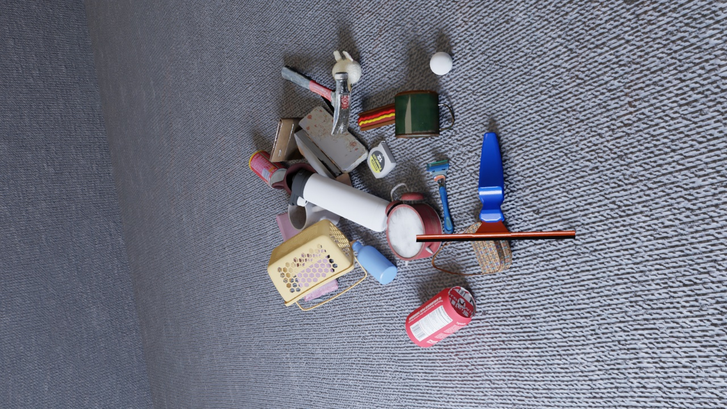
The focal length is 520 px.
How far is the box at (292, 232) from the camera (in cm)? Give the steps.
Opposite edges: (285, 212), (316, 298)
Real size parallel to the image plane ≈ 23.5 cm
Size in pixels = √((316 - 285)² + (298 - 212)²) = 91 px
Depth = focal length × real size / size in pixels = 520 × 23.5 / 91 = 134.3 cm
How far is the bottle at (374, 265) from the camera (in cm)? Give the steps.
Opposite edges: (351, 242), (393, 279)
Real size parallel to the image plane ≈ 12.2 cm
Size in pixels = √((393 - 351)² + (279 - 242)²) = 56 px
Depth = focal length × real size / size in pixels = 520 × 12.2 / 56 = 113.3 cm
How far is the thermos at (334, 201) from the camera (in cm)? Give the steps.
Opposite edges: (291, 184), (386, 215)
Real size parallel to the image plane ≈ 21.7 cm
Size in pixels = √((386 - 291)² + (215 - 184)²) = 100 px
Depth = focal length × real size / size in pixels = 520 × 21.7 / 100 = 112.8 cm
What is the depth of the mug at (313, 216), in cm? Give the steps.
Opposite edges: (289, 220), (339, 216)
Real size parallel to the image plane ≈ 11.8 cm
Size in pixels = √((339 - 289)² + (220 - 216)²) = 50 px
Depth = focal length × real size / size in pixels = 520 × 11.8 / 50 = 122.7 cm
